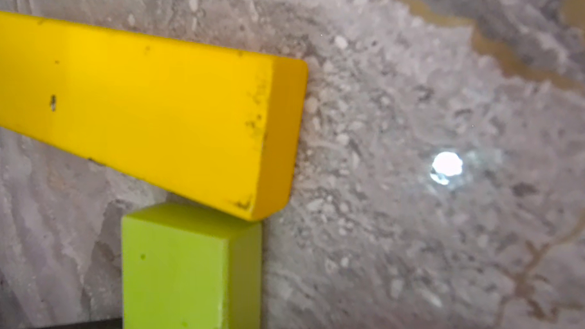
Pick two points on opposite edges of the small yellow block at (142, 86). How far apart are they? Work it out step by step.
Physical size ≈ 2.9 cm
Edge pixels: (129, 173), (151, 36)
Size in pixels = sqrt((151 - 129)^2 + (173 - 36)^2) = 139 px
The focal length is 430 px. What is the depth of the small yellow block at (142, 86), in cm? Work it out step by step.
Distance = focal length * physical size / size in pixels = 430 * 2.9 / 139 = 9.0 cm
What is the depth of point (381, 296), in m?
0.087
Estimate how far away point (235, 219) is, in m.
0.094
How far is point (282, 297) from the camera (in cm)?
9.8
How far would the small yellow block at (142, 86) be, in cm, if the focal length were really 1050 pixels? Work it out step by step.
Distance = focal length * physical size / size in pixels = 1050 * 2.9 / 139 = 21.9 cm
